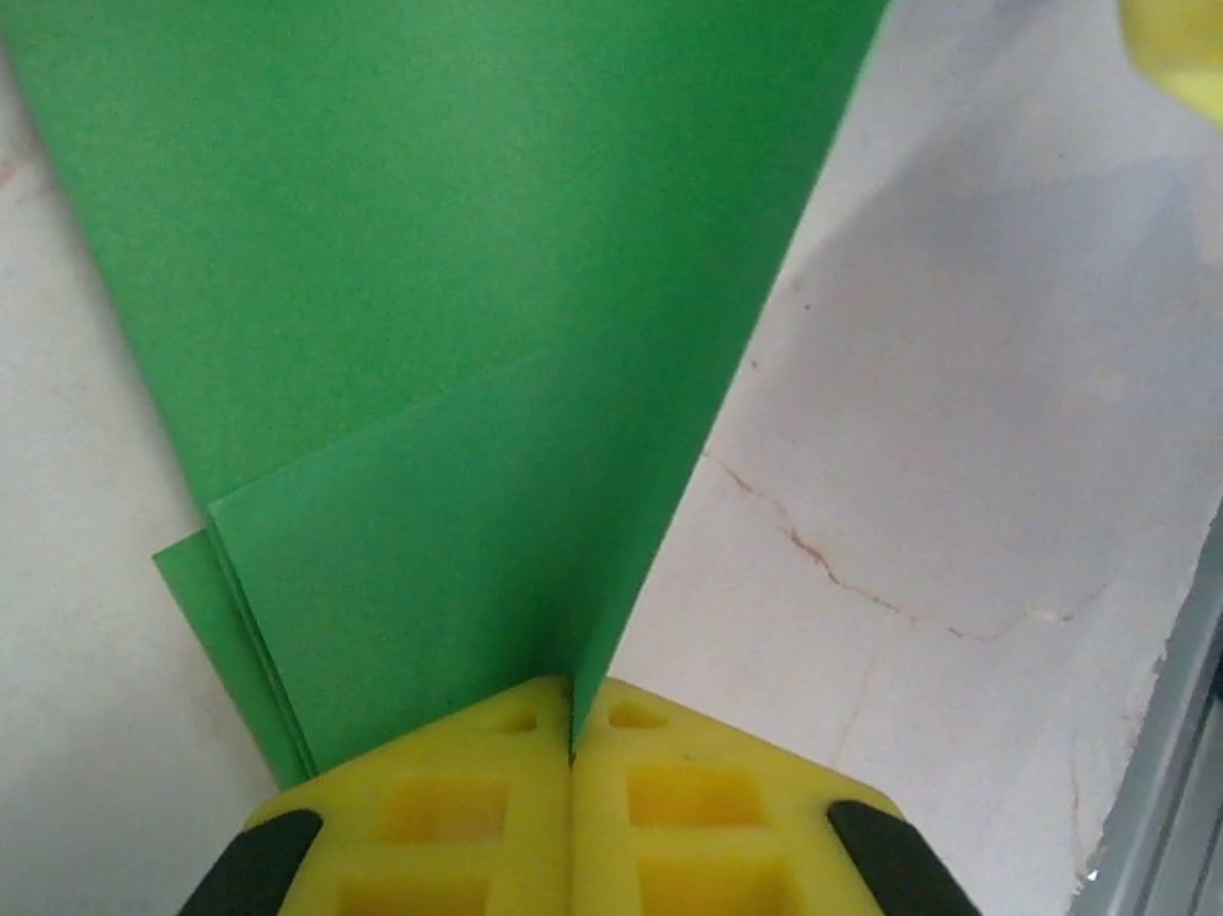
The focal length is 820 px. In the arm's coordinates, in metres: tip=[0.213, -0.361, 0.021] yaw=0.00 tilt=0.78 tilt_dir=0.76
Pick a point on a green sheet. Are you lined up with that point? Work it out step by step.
Green sheet: pixel (438, 199)
Spot straight below the gripper: (548, 709)
Error right in the image: about -0.016 m
Error up in the image: about 0.058 m
Image right, in the arm's axes = (cos(yaw), sin(yaw)) = (cos(0.00), sin(0.00)) = (1.000, 0.000)
Image up, in the arm's axes = (-sin(yaw), cos(yaw)) = (0.000, 1.000)
Move = error right * image right + error up * image up = -0.016 * (1.000, 0.000) + 0.058 * (0.000, 1.000) = (-0.016, 0.058) m
New position = tip + move = (0.213, -0.361) + (-0.016, 0.058) = (0.197, -0.303) m
Length of the move = sqrt((-0.016)^2 + 0.058^2) = 0.060 m
Lined up (within 0.02 m)? 0.060 >= 0.02, so no
